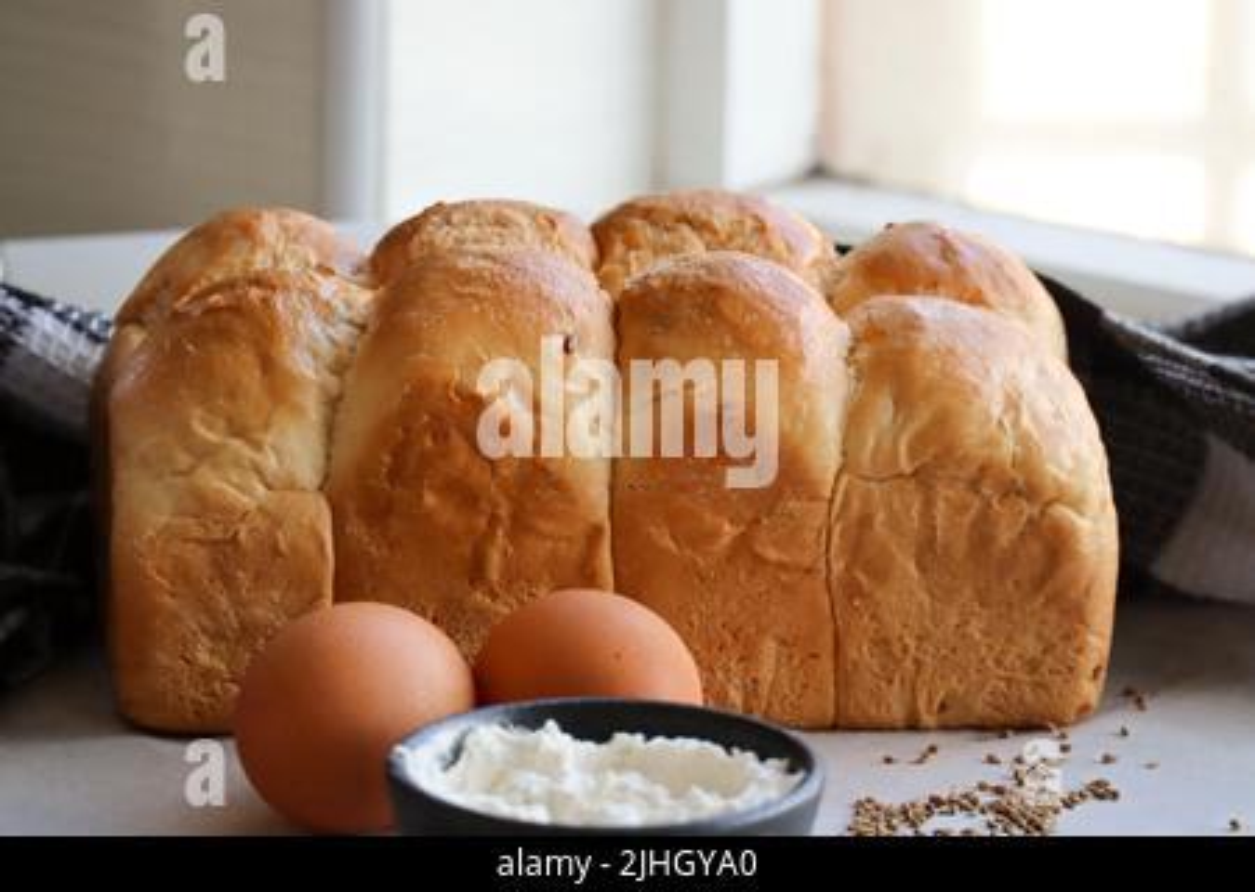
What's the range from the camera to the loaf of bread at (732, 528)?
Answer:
81.7 cm
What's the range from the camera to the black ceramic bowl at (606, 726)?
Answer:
72.6 cm
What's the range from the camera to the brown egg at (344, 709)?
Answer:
73.6 cm
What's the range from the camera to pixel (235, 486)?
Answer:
81.1 cm
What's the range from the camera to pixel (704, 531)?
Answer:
81.6 cm
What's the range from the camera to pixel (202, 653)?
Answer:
81.0 cm
